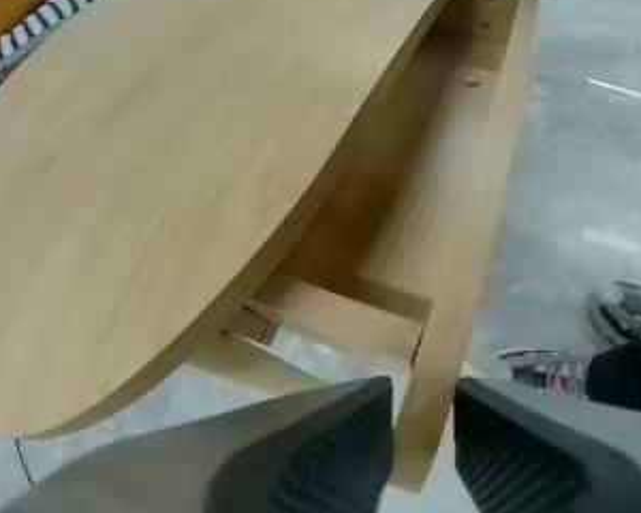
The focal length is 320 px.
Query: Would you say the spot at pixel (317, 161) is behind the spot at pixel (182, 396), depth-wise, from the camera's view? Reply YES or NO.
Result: NO
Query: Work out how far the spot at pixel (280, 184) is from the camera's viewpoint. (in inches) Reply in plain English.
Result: In camera coordinates, the spot at pixel (280, 184) has a depth of 4.6 inches.
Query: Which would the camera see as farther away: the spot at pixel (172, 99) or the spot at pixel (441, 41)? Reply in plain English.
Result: Depth comparison of the spot at pixel (172, 99) and the spot at pixel (441, 41): the farther is the spot at pixel (441, 41).
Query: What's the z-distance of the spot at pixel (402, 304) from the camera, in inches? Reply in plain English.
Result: Along the camera's viewing axis, the spot at pixel (402, 304) is 7.1 inches out.
